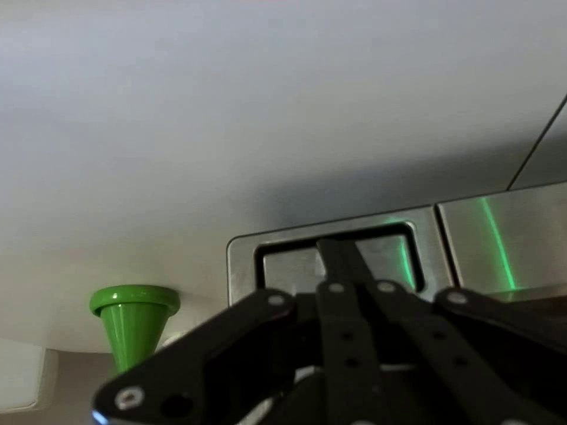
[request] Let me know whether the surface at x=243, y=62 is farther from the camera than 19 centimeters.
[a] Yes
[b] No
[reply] b
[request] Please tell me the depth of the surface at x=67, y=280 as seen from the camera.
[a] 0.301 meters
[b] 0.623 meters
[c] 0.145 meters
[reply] a
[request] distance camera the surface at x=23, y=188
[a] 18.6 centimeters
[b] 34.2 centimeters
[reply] a
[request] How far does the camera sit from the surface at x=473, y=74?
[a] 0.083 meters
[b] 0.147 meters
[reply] b
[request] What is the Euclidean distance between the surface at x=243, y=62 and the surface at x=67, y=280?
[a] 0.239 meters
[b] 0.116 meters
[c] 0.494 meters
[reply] a
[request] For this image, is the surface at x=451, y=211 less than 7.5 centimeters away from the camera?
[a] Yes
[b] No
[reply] b
